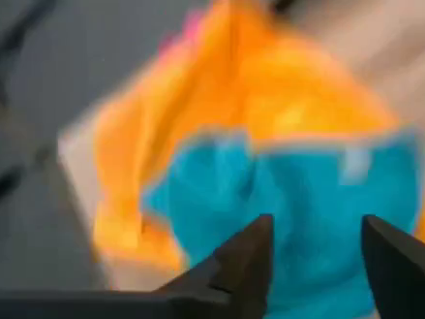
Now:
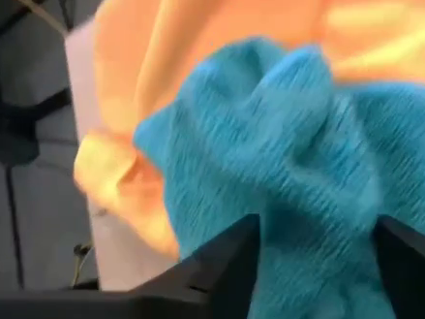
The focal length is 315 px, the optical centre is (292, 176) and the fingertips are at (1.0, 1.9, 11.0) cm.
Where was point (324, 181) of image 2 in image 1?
[261, 208]
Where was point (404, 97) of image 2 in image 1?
[292, 150]
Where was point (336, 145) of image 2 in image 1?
[262, 184]
